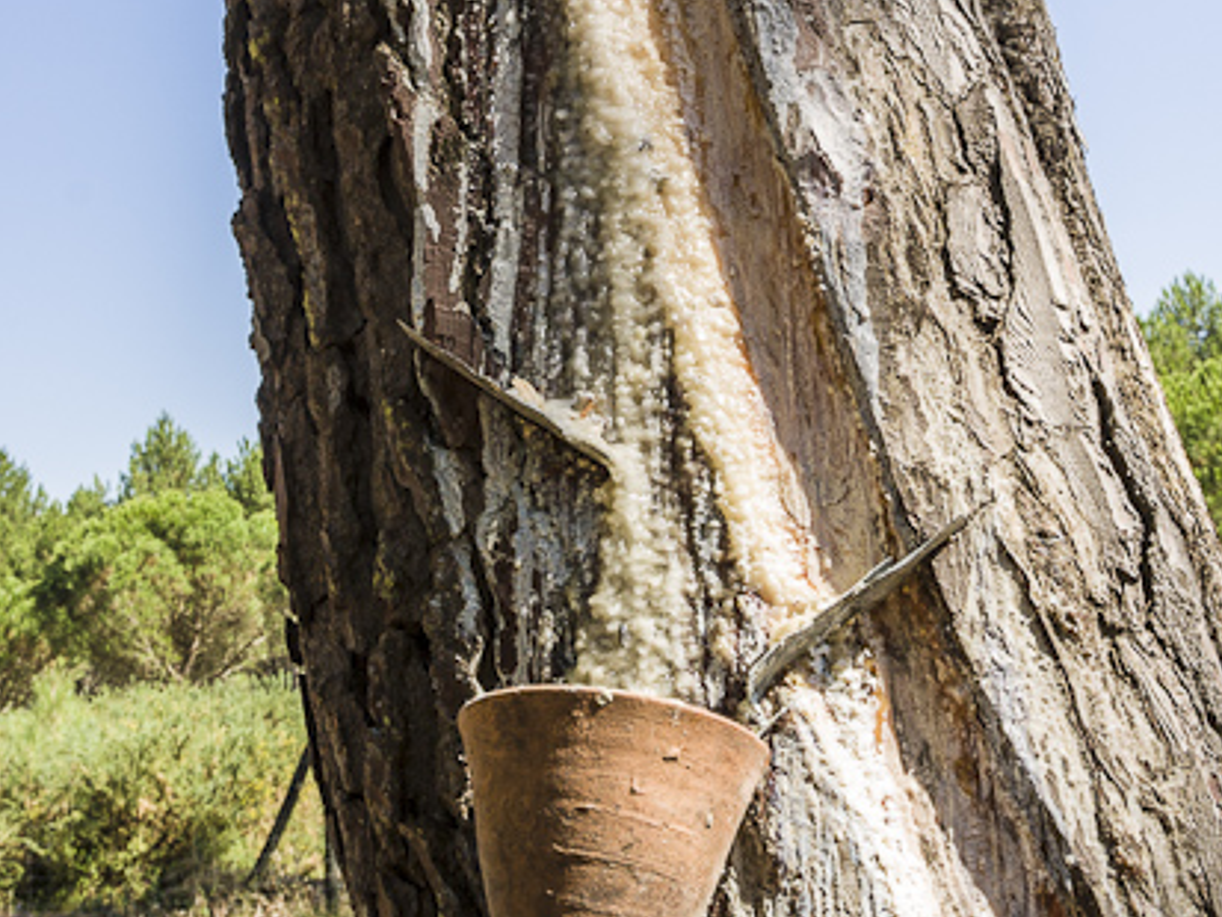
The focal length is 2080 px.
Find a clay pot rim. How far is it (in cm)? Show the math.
Pixel: (613, 699)
Opposite edges: (468, 699), (764, 738)
Size in the image = √((764 − 468)² + (738 − 699)²) = 299 px
Real size ≈ 13.5 cm
Distance = focal length × real size ÷ size in the image = 2080 × 13.5 ÷ 299 = 93.9 cm
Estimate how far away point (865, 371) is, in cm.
105.9
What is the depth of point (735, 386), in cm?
107.8
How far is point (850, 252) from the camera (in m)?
1.074
